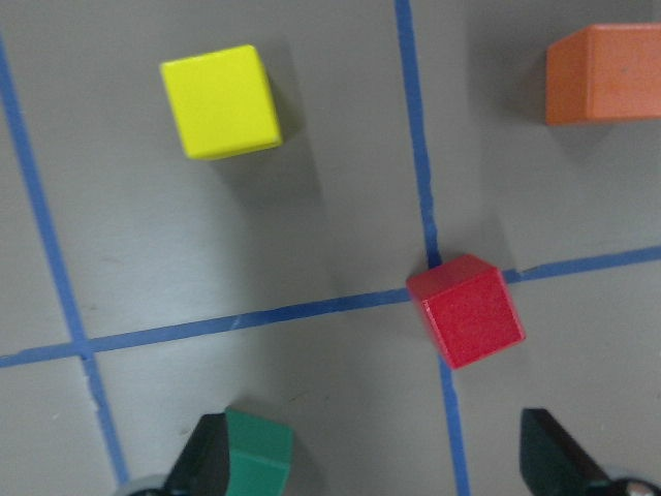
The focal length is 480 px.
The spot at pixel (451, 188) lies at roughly 0.310 m from the camera.
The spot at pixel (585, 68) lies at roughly 0.256 m from the camera.
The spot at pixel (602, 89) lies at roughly 0.254 m from the camera.
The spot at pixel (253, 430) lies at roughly 0.314 m from the camera.
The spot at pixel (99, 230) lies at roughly 0.304 m from the camera.
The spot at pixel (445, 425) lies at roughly 0.340 m from the camera.
